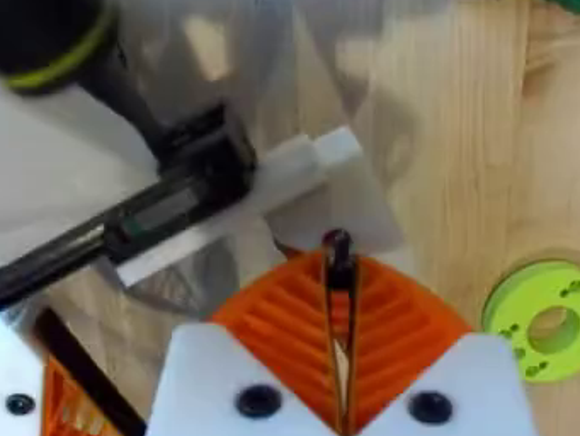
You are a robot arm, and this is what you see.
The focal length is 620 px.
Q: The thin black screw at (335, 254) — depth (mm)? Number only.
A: 188
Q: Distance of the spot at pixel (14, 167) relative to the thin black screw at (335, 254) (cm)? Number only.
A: 9.2
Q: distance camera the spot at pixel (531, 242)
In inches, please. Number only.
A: 16.1
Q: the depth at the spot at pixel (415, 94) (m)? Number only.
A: 0.375
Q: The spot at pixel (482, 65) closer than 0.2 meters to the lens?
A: no
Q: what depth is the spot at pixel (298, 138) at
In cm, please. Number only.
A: 21.2
